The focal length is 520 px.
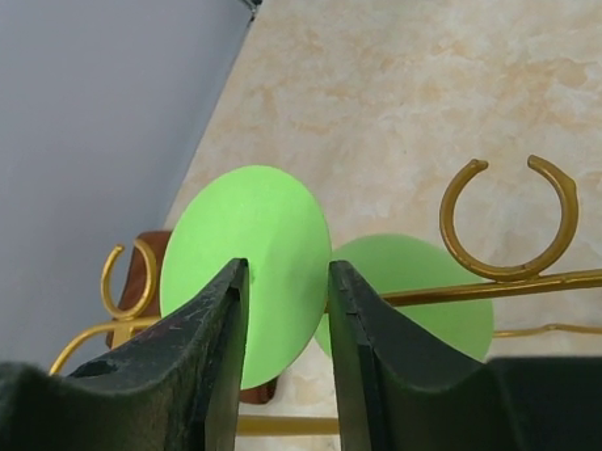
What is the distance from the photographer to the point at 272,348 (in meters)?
0.162

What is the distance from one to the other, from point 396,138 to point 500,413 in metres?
0.536

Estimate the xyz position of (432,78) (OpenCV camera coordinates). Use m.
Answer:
(0.142, -0.160, 0.547)

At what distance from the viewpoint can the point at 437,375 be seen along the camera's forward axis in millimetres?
70

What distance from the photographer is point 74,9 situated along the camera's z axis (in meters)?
0.629

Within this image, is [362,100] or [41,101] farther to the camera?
[41,101]

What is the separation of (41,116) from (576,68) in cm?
60.8

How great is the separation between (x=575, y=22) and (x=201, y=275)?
1.524 ft

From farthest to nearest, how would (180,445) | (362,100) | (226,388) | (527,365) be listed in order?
1. (362,100)
2. (226,388)
3. (180,445)
4. (527,365)

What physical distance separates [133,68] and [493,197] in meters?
0.513

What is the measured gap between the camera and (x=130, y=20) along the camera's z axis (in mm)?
685

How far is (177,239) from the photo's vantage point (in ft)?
0.612

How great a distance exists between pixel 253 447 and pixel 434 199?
1.055 feet

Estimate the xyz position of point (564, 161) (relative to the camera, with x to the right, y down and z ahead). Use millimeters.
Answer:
(232, -56, 446)

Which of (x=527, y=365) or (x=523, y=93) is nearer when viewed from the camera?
(x=527, y=365)

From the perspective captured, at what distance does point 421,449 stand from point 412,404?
0.036 ft

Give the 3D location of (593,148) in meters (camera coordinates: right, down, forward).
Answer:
(0.252, -0.066, 0.435)

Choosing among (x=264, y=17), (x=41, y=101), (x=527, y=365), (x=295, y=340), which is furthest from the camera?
(x=264, y=17)

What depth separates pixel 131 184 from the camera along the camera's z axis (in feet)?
2.489

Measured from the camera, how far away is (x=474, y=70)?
0.520 metres

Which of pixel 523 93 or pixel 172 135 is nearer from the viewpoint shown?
pixel 523 93

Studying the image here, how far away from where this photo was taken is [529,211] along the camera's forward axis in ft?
1.488

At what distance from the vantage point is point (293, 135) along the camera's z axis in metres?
0.644
